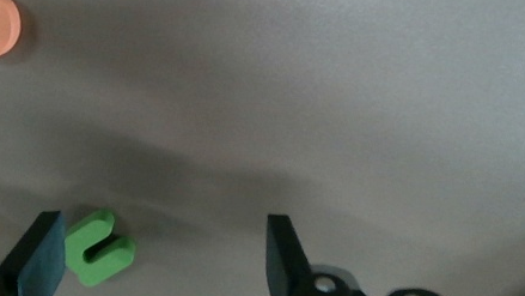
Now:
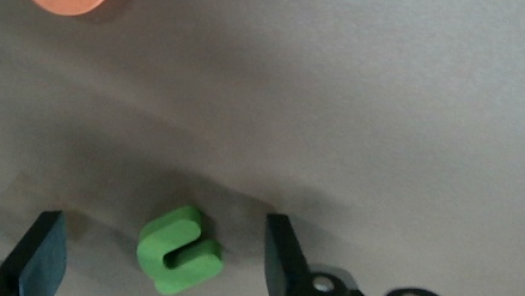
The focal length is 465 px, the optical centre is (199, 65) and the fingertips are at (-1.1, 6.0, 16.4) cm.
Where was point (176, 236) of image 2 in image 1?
[92, 234]
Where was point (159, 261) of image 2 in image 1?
[80, 257]
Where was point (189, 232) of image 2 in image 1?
[102, 230]
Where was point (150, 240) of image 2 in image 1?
[71, 239]
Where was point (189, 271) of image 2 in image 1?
[106, 264]
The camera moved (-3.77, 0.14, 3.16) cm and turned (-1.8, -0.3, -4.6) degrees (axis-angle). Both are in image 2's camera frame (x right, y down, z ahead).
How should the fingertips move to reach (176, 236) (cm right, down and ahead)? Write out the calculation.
In image 1: (92, 234)
Lens distortion: small
Without the rotation = (92, 234) rotated by (1.8, 0.3, 4.6) degrees = (83, 209)
Shift in x = 83 − 176 = -93 px
Pixels from centre = 83 − 199 = -116 px
Depth = (focal length × move right − pixels from centre × move ahead) ÷ shift = (465 × (-3.77) − (-116) × 3.16) ÷ (-93) = (-1753.05 − (-366.56)) ÷ (-93) = -1386.49 ÷ (-93) = 14.9 cm
Right of the camera = (x − centre x) × depth ÷ focal length = (176 − 199) × 14.9 ÷ 465 = -0.7 cm
Down from the camera = (y − centre y) × depth ÷ focal length = (236 − 65) × 14.9 ÷ 465 = 5.5 cm
Offset = (right, down, depth) − fingertips = (-0.7, 5.5, 14.9) − (-1.1, 6.0, 16.4) = (0.4, -0.5, -1.5) cm
Would the fingertips close on that exact spot? yes
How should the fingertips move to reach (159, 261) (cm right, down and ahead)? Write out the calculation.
In image 1: (80, 257)
Lens distortion: small
Without the rotation = (80, 257) rotated by (1.8, 0.3, 4.6) degrees = (70, 230)
Shift in x = 70 − 159 = -89 px
Pixels from centre = 70 − 199 = -129 px
Depth = (focal length × move right − pixels from centre × move ahead) ÷ shift = (465 × (-3.77) − (-129) × 3.16) ÷ (-89) = (-1753.05 − (-407.64)) ÷ (-89) = -1345.41 ÷ (-89) = 15.1 cm
Right of the camera = (x − centre x) × depth ÷ focal length = (159 − 199) × 15.1 ÷ 465 = -1.3 cm
Down from the camera = (y − centre y) × depth ÷ focal length = (261 − 65) × 15.1 ÷ 465 = 6.4 cm
Offset = (right, down, depth) − fingertips = (-1.3, 6.4, 15.1) − (-1.1, 6.0, 16.4) = (-0.2, 0.4, -1.3) cm
Would the fingertips close on that exact spot? yes
